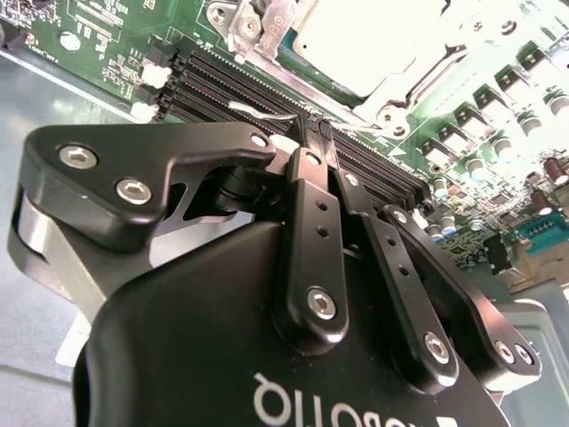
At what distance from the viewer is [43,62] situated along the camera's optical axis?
16.3 centimetres

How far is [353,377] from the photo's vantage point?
6.8 cm

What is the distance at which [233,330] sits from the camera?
0.211ft

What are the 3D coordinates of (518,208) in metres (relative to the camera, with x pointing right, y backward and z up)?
(0.134, -0.197, 0.002)

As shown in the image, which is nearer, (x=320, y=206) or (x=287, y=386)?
(x=287, y=386)

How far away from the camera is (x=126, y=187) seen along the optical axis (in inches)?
2.93

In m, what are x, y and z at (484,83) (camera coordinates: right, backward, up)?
(0.086, -0.147, 0.055)

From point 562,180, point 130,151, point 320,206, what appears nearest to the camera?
point 130,151

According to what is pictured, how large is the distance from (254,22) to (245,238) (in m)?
0.093

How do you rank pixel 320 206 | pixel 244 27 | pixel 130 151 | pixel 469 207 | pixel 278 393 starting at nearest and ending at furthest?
pixel 278 393, pixel 130 151, pixel 320 206, pixel 244 27, pixel 469 207

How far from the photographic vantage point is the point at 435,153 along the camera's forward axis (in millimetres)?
168

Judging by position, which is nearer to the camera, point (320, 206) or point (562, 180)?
point (320, 206)

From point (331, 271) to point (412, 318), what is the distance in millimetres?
21

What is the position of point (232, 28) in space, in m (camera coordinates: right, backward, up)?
(-0.020, -0.138, 0.072)

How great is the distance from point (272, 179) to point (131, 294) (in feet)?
0.225

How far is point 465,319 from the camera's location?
0.330 feet

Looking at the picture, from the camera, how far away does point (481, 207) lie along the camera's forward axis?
200mm

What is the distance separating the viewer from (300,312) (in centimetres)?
6.6

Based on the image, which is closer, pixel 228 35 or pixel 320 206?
pixel 320 206

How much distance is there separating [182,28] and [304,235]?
0.368 ft

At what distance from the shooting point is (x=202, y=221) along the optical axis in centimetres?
11.2

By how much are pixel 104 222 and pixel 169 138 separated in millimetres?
34
